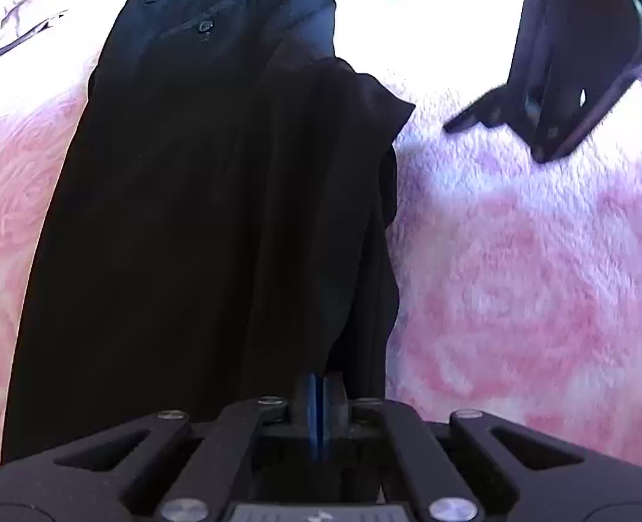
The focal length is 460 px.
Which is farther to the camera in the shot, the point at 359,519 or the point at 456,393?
the point at 456,393

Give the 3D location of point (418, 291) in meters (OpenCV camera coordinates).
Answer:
(0.045, 0.014, 0.211)

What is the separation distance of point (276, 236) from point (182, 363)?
7.9cm

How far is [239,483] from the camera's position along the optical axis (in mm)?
72

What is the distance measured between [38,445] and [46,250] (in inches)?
5.22

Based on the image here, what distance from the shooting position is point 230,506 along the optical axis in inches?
2.48

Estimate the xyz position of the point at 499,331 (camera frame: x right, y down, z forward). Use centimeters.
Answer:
(7.8, 3.0, 18.9)

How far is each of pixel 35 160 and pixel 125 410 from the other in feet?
1.045

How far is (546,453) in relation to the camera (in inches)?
2.97

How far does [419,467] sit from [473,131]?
21.9cm

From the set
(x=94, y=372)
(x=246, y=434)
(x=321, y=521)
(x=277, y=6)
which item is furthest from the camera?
(x=277, y=6)

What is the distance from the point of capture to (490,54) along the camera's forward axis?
277 millimetres

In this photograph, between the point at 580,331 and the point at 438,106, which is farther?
the point at 438,106

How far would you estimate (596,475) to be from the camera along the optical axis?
0.062m

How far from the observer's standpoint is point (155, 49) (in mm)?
358

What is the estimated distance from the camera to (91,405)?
0.221 metres

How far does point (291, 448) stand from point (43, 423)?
0.672 ft

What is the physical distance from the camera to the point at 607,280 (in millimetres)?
183

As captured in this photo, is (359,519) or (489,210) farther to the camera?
(489,210)

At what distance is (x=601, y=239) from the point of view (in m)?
0.193

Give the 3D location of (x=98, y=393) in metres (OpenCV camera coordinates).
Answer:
(-0.121, 0.071, 0.222)

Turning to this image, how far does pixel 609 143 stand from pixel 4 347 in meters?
0.432

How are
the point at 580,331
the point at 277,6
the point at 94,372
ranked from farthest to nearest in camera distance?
the point at 277,6, the point at 94,372, the point at 580,331
